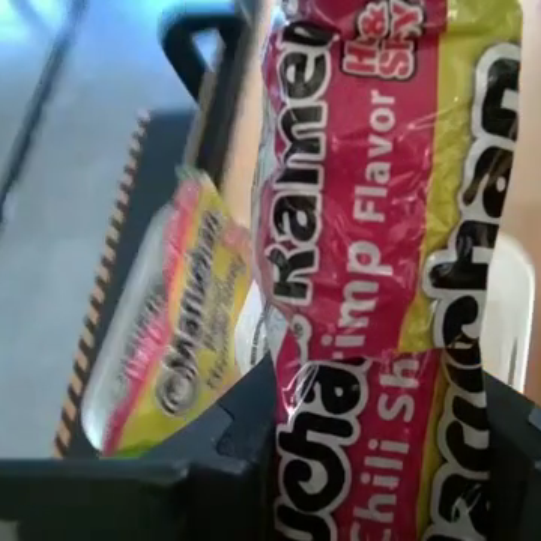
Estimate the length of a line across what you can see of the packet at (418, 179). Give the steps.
True span ~ 3.6 cm
Edges: (257, 173), (509, 183)
Span in pixels = sqrt((509 - 257)**2 + (183 - 173)**2) = 252 px
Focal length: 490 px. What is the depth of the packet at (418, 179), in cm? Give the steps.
Distance from the camera = focal length * true span / span in pixels = 490 * 3.6 / 252 = 7.0 cm
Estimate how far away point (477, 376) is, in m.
0.07
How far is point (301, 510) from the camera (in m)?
0.07
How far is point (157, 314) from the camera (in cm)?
21.2
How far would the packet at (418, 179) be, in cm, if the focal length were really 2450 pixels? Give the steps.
Distance from the camera = focal length * true span / span in pixels = 2450 * 3.6 / 252 = 35.0 cm
